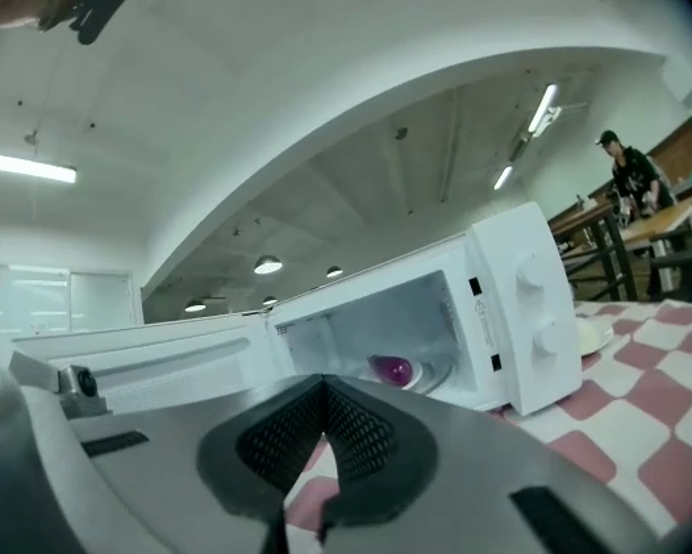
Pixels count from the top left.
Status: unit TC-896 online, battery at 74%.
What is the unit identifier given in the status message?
The unit identifier given in the status message is TC-896.
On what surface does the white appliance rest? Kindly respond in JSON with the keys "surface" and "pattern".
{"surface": "cloth-covered table", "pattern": "red and white checkered"}
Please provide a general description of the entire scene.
The view looks past a gripper toward a white microwave with its door open and a purple object inside. The microwave stands on a checkered cloth in a spacious white room with an arched ceiling feature and several lights. A person in dark clothing and a cap is standing at a work surface in the background on the right.
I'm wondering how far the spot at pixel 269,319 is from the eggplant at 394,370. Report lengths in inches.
Approximately 8.9 inches.
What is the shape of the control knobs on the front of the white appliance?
Round
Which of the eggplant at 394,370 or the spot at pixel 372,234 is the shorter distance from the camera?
The eggplant at 394,370.
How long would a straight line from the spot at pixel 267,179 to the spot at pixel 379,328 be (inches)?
Approximately 59.0 inches.
